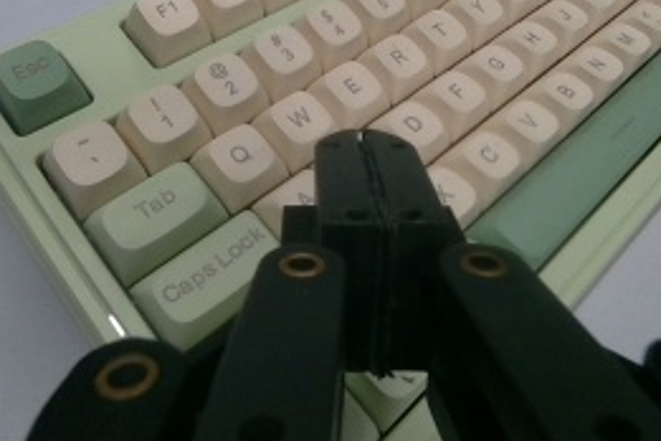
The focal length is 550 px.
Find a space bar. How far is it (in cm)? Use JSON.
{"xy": [538, 214], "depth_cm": 13.7}
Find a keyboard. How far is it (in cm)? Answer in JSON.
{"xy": [538, 13], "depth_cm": 18.2}
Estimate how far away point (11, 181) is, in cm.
12.6
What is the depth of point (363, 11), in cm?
16.4
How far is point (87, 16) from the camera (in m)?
0.15
